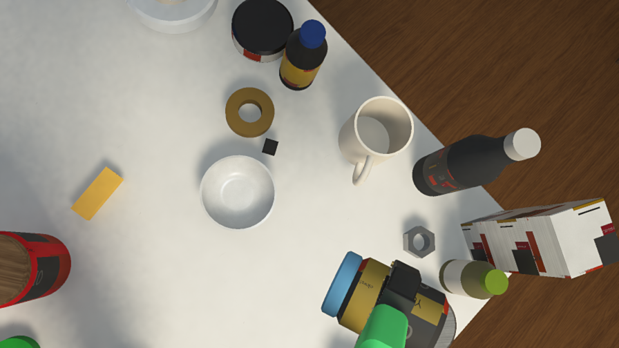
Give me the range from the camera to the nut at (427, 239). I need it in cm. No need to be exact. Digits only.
68
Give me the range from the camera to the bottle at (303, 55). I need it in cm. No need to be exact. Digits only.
58
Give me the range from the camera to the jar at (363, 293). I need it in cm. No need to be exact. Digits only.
41
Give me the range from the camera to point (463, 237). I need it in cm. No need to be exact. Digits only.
70
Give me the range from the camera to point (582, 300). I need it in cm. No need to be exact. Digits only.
173
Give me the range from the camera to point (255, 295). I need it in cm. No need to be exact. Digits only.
64
